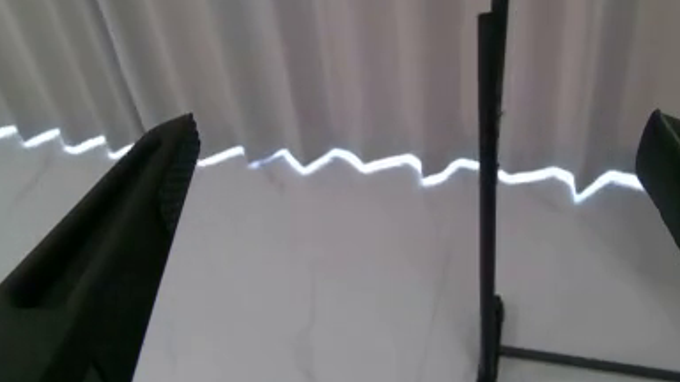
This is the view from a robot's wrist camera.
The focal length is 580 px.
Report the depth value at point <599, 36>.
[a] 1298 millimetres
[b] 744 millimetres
[a] 1298 millimetres
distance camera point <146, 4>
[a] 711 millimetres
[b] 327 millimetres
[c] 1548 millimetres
[c] 1548 millimetres
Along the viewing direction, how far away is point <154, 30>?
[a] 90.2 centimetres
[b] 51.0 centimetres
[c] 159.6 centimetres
[c] 159.6 centimetres
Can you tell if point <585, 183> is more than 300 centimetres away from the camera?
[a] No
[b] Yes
[a] No
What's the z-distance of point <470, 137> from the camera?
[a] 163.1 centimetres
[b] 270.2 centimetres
[a] 163.1 centimetres
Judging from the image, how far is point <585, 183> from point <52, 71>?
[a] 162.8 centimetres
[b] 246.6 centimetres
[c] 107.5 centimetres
[a] 162.8 centimetres
